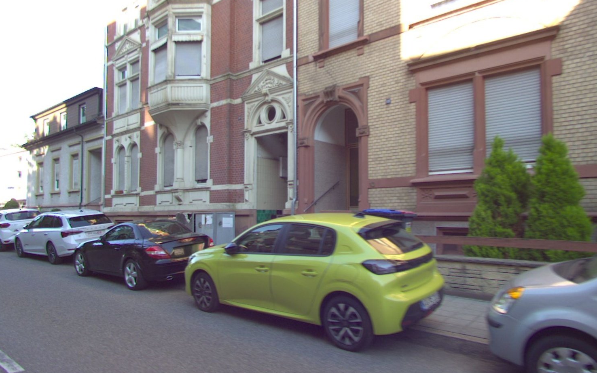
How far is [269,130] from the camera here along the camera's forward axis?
42.8 ft

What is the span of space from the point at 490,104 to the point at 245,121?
753 centimetres

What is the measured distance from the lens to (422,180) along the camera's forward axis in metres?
9.57

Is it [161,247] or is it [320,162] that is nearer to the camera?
[161,247]

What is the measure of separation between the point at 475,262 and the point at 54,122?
26997mm

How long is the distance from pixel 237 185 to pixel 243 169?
0.61 metres

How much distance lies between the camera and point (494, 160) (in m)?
8.97

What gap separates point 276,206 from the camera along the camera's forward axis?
47.1 feet

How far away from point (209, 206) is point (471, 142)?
8743mm

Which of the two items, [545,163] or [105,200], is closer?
[545,163]

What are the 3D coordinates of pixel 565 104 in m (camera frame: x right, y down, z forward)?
(5.10, -1.53, 8.07)

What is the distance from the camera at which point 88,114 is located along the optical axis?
73.1 feet

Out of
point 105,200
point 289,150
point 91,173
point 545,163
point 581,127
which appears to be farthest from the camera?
point 91,173

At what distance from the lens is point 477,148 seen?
9.07m

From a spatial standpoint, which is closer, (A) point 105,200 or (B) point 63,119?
(A) point 105,200

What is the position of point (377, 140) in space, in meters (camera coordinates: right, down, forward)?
(2.03, -1.13, 10.53)

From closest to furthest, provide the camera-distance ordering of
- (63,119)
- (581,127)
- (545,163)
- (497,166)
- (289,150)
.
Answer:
1. (545,163)
2. (581,127)
3. (497,166)
4. (289,150)
5. (63,119)

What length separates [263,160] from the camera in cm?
1396

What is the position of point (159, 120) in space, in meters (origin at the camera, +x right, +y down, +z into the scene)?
(-5.44, -2.50, 15.54)

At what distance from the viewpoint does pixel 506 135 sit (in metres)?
8.85

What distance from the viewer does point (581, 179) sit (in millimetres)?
6902

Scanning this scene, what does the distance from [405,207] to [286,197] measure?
5.74m

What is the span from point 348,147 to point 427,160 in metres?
4.03
